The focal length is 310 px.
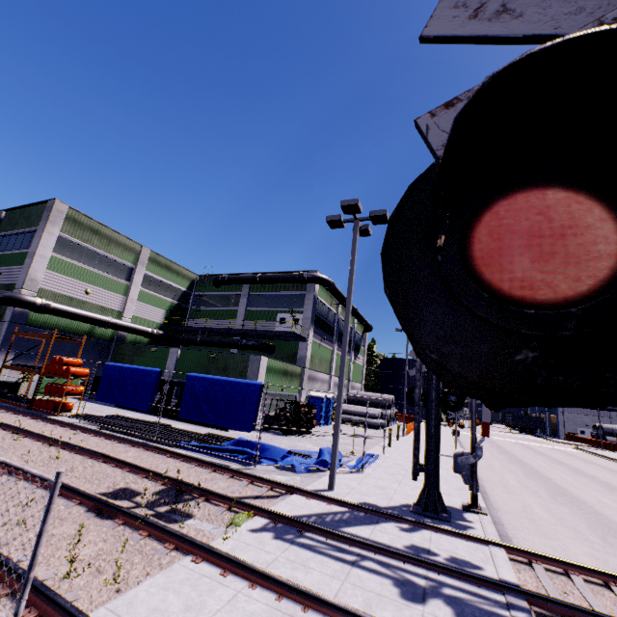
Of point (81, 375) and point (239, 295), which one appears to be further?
point (239, 295)

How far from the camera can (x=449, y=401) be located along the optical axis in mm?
10148

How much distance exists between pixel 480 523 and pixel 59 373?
21.4m

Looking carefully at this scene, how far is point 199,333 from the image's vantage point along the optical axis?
117ft

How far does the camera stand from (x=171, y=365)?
25391 millimetres

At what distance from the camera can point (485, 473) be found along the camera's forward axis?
17.1 meters

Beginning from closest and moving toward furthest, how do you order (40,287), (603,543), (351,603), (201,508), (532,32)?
1. (532,32)
2. (351,603)
3. (201,508)
4. (603,543)
5. (40,287)

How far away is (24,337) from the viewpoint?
2277 cm

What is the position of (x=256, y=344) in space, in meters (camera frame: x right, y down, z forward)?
(-5.00, 3.50, 29.89)

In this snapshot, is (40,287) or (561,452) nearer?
(40,287)

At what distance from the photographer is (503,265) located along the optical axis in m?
0.75

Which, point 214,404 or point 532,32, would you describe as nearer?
point 532,32

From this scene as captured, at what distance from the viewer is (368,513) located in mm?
8312

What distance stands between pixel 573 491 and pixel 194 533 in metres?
18.9

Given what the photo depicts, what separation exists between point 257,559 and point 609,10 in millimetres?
7384

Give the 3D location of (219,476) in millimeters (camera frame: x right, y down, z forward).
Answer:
(-2861, 5398, 9898)

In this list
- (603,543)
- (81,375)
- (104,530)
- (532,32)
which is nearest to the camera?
(532,32)

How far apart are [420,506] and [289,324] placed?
922 inches

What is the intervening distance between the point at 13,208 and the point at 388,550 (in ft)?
121

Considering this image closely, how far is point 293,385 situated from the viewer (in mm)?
27734

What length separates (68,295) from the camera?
83.4 feet

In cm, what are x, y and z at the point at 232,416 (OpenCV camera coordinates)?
(-308, 442, 1256)

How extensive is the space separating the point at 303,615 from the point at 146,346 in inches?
1072
